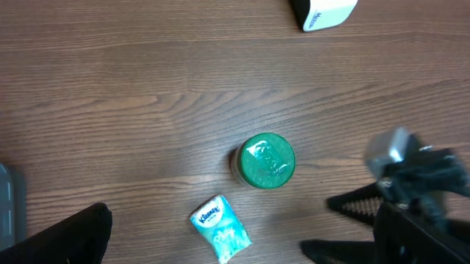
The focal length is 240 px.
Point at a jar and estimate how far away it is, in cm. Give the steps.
Location: (263, 158)
Opposite edges: (245, 142), (285, 183)
Apparent size = sqrt((285 - 245)^2 + (183 - 142)^2) = 57 px
True size ≈ 6.6 cm
Distance from the camera = focal length * true size / apparent size = 240 * 6.6 / 57 = 27.8 cm
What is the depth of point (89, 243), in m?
0.081
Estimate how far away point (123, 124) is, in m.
0.340
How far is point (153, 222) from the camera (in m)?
0.321
